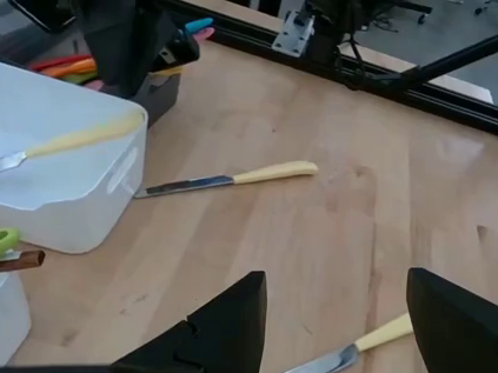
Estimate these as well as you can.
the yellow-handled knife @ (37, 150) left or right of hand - Left.
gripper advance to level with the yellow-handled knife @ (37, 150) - 25.2 cm.
